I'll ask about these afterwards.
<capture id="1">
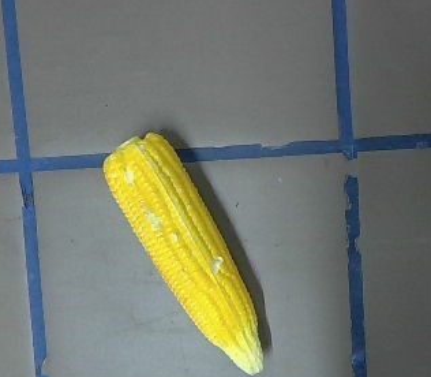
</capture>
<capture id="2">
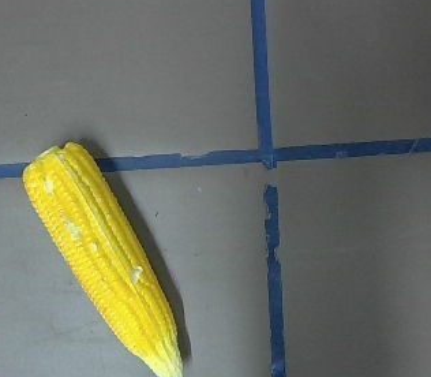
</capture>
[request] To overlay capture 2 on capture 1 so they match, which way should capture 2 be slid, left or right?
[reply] right
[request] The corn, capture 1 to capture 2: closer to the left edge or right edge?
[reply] left edge
